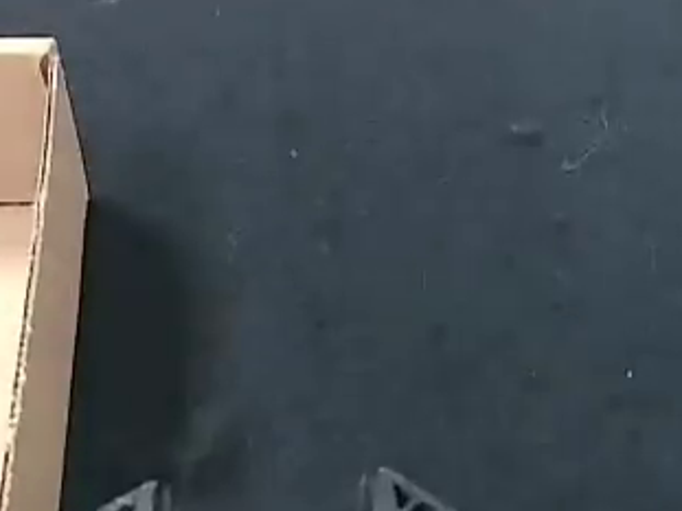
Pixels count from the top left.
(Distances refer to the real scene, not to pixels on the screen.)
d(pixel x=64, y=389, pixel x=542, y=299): 12.0 cm
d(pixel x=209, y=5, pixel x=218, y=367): 13.3 cm
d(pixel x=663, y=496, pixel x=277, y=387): 9.0 cm
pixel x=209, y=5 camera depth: 32.1 cm
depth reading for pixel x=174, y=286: 25.6 cm
